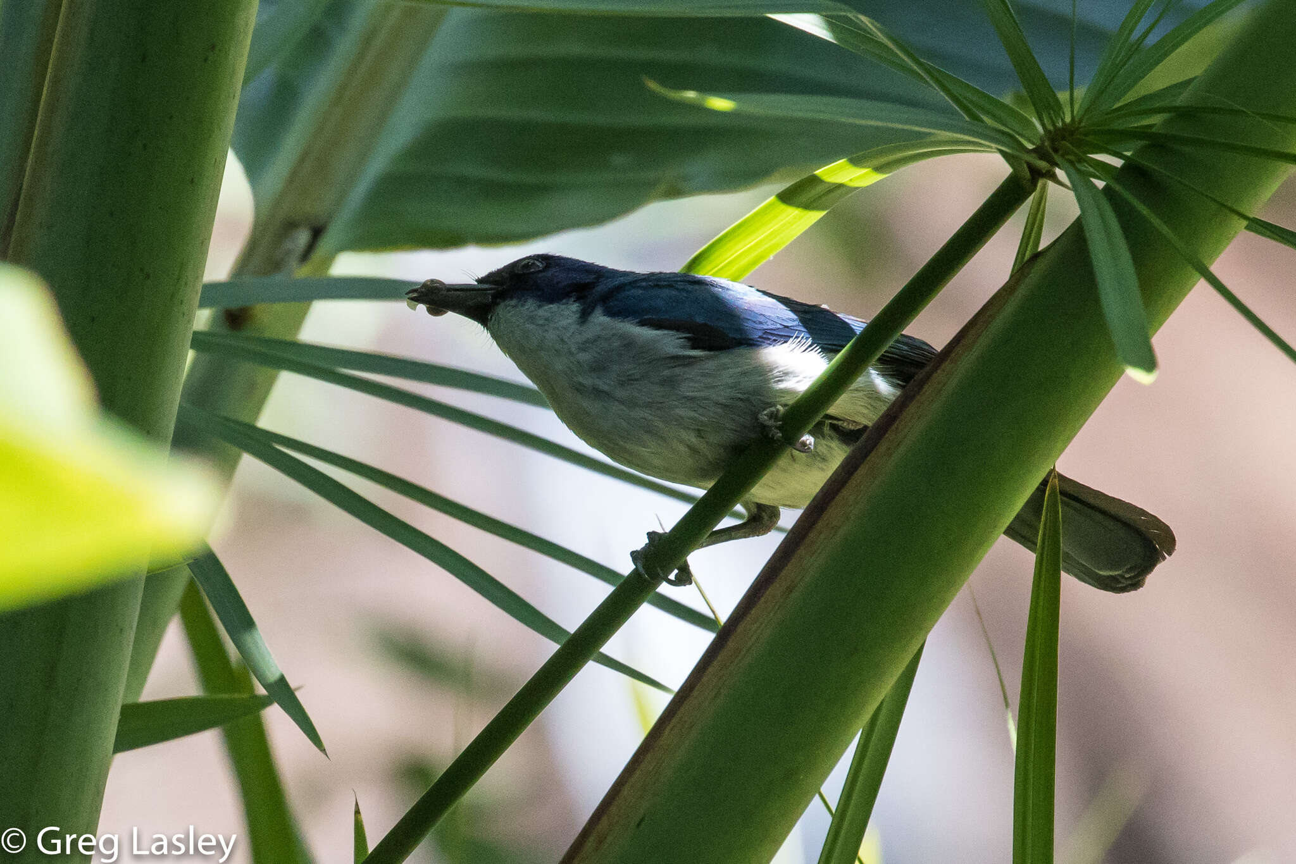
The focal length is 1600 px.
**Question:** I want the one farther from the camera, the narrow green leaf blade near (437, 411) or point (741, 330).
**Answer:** point (741, 330)

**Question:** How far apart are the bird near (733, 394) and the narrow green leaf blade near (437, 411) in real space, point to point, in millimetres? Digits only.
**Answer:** 62

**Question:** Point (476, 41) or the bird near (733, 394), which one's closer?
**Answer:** bird near (733, 394)

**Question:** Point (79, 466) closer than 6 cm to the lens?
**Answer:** Nope.

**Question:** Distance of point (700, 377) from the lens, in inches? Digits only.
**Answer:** 11.6

